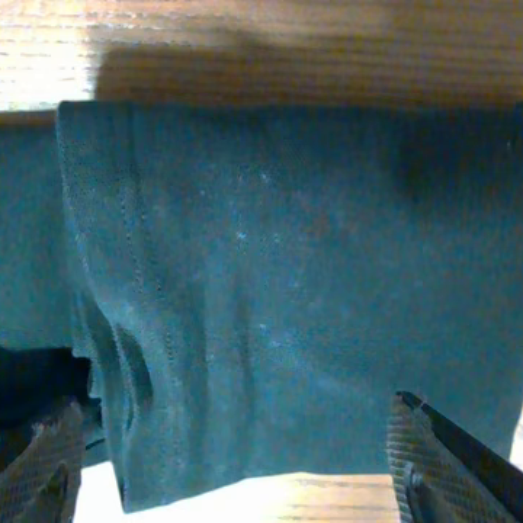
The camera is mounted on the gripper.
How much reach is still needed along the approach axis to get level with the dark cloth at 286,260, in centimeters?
~6.2 centimeters

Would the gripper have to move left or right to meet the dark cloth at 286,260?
Right

